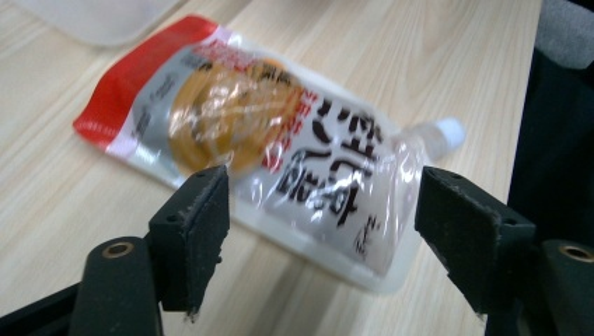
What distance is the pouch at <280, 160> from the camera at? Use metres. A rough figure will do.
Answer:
~0.13 metres.
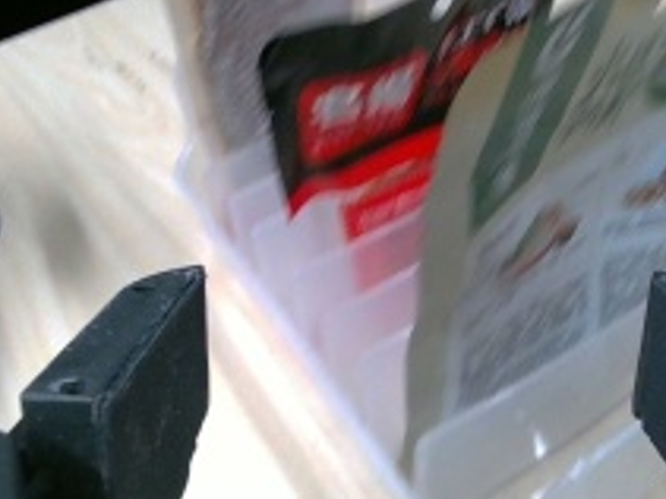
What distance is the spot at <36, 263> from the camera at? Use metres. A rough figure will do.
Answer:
~0.35 metres.
